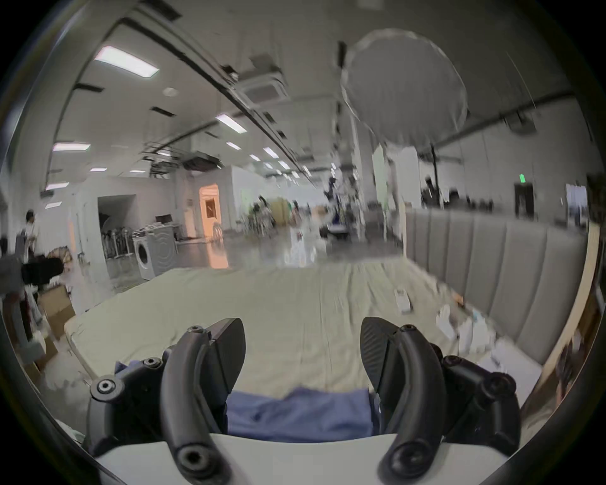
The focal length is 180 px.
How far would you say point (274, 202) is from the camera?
766.5 cm

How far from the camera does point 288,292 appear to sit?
2.771ft

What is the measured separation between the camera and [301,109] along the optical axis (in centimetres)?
619.0

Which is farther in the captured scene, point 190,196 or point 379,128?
point 190,196

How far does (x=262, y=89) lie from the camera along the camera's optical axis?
2559 millimetres

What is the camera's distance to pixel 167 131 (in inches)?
210.70

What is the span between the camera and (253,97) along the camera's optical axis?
2.790m

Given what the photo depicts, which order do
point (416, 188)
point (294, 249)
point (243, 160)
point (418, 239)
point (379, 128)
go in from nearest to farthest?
point (418, 239)
point (379, 128)
point (416, 188)
point (294, 249)
point (243, 160)

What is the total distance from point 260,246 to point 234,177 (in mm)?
4179

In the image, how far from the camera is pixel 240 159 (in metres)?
7.488

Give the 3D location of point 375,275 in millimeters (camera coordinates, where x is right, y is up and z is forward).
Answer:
(402, -182, 934)

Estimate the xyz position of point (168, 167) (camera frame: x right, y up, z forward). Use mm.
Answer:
(-5934, 3328, 5995)

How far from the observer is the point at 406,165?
105.40 inches

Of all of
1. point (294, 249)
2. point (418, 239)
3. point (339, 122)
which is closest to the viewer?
point (418, 239)

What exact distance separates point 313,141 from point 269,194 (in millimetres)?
3335

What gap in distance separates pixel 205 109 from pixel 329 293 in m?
7.590

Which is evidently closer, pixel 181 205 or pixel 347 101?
pixel 347 101

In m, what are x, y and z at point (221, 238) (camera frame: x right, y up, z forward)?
(-3.130, 0.157, 6.380)

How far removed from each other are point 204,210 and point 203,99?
4.668 meters

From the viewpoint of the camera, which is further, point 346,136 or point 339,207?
point 346,136

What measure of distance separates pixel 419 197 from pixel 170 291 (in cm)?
309.0

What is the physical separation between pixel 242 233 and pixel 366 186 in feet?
16.637

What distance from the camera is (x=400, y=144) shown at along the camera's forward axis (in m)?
1.082
